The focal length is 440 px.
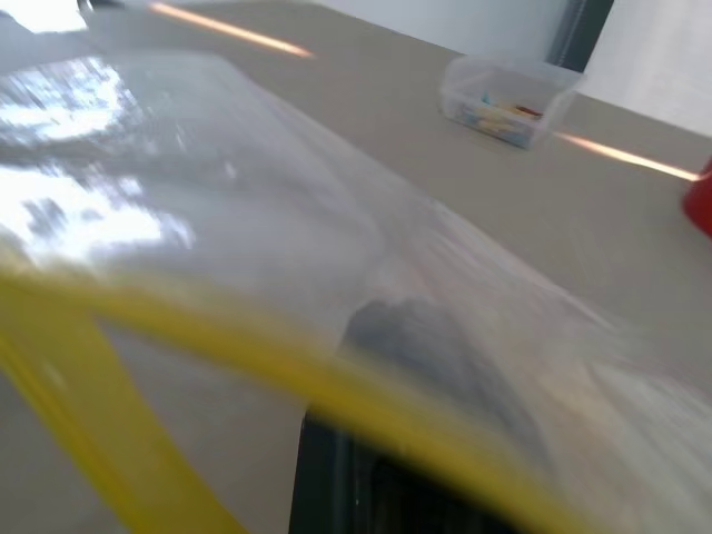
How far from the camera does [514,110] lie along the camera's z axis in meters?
0.41

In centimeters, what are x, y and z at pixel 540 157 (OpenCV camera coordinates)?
(16.2, -9.5, 37.2)

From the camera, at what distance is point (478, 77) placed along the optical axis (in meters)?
0.42

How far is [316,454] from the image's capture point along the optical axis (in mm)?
62

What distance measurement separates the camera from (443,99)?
399 mm

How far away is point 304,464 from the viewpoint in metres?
0.06

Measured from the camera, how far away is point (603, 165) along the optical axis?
375 millimetres

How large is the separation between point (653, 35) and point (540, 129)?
0.44 m

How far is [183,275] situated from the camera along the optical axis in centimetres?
18.7

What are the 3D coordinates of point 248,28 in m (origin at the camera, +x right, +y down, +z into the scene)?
(-0.139, -0.327, 0.592)

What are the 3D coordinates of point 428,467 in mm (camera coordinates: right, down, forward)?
(11, 29, 63)

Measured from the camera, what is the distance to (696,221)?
1.038 feet

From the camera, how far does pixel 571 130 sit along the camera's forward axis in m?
0.42
